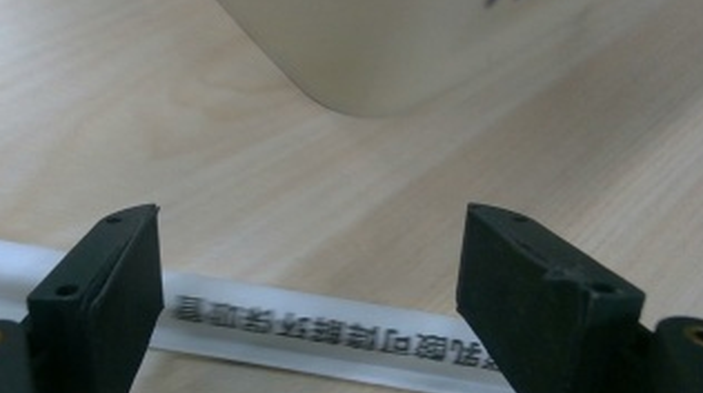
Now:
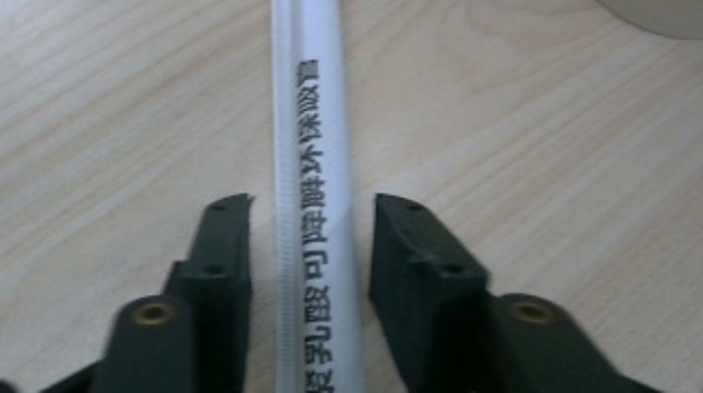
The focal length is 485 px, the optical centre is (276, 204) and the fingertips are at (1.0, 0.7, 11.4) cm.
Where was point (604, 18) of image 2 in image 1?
[294, 96]
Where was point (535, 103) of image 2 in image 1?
[208, 169]
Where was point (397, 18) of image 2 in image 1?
[108, 92]
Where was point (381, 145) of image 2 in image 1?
[52, 205]
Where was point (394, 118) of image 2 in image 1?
[75, 181]
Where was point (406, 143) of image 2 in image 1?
[78, 204]
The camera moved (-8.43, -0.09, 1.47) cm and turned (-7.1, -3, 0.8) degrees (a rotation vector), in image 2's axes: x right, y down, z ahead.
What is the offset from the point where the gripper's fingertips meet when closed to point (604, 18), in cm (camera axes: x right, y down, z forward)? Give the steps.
In image 1: (294, 96)
Lens distortion: small
Corrected for the turn = (294, 96) rotated by (7.1, 3, -0.8) degrees = (319, 30)
Disparity in x = 319 − 604 = -285 px
Pixels from centre = 319 − 276 = 43 px
Depth = (focal length × move right − pixels from centre × move ahead) ÷ disparity = (485 × (-8.43) − 43 × 1.47) ÷ (-285) = (-4088.55 − 63.21) ÷ (-285) = -4151.76 ÷ (-285) = 14.6 cm
Right of the camera ≈ 10.0 cm
Down from the camera ≈ -5.7 cm
Offset = (right, down, depth) − fingertips = (10.0, -5.7, 14.6) − (1.0, 0.7, 11.4) = (9.0, -6.4, 3.2) cm
Between the fingers? no
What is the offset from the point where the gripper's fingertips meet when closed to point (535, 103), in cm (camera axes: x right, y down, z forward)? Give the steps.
In image 1: (208, 169)
Lens distortion: small
Corrected for the turn = (208, 169) rotated by (7.1, 3, -0.8) degrees = (232, 109)
Disparity in x = 232 − 535 = -303 px
Pixels from centre = 232 − 276 = -44 px
Depth = (focal length × move right − pixels from centre × move ahead) ÷ disparity = (485 × (-8.43) − (-44) × 1.47) ÷ (-303) = (-4088.55 − (-64.68)) ÷ (-303) = -4023.87 ÷ (-303) = 13.3 cm
Right of the camera = (x − centre x) × depth ÷ focal length = (535 − 276) × 13.3 ÷ 485 = 7.1 cm
Down from the camera = (y − centre y) × depth ÷ focal length = (103 − 204) × 13.3 ÷ 485 = -2.8 cm
Offset = (right, down, depth) − fingertips = (7.1, -2.8, 13.3) − (1.0, 0.7, 11.4) = (6.1, -3.5, 1.9) cm
Between the fingers? no
